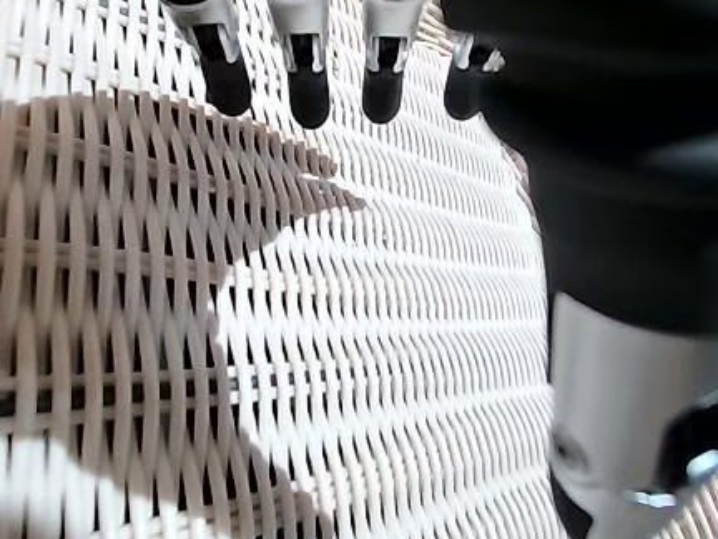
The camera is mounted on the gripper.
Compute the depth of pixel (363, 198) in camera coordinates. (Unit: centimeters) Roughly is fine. Depth: 21 cm.
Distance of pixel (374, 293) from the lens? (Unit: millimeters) It's roughly 196 mm from the lens.
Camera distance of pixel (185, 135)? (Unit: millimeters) Somewhere near 160 mm.
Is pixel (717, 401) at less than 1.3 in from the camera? No.
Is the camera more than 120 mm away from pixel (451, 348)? Yes.
